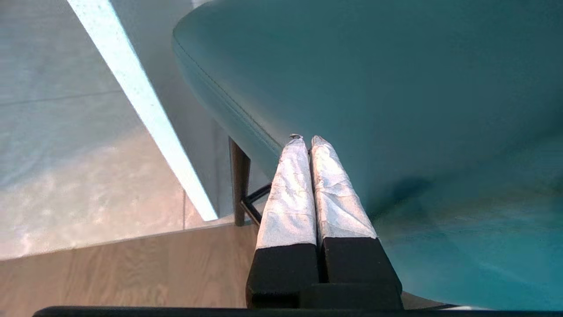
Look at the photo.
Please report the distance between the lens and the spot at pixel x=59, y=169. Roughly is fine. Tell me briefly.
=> About 0.92 m from the camera.
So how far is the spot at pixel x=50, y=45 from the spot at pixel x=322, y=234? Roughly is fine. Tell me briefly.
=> About 1.69 m, straight-line.
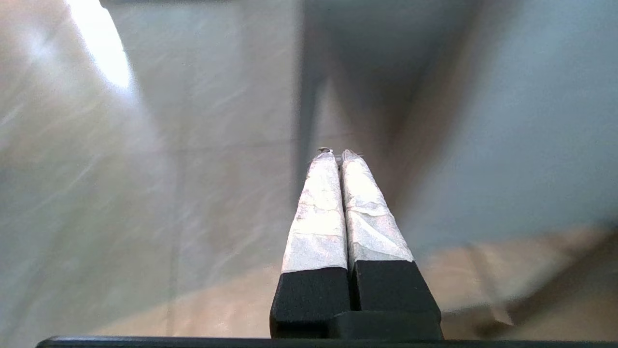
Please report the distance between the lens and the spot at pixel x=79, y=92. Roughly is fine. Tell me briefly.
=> About 1.15 m from the camera.
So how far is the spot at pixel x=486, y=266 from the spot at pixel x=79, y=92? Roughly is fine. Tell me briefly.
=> About 1.47 m, straight-line.
